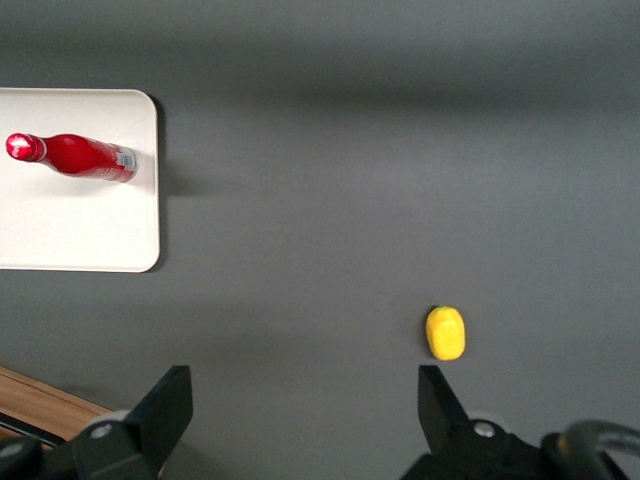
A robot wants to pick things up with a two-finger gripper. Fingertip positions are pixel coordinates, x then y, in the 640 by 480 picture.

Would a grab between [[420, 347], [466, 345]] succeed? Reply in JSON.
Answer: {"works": true}

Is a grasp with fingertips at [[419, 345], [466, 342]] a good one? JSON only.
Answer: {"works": true}

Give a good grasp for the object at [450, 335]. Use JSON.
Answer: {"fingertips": [[418, 330], [466, 328]]}

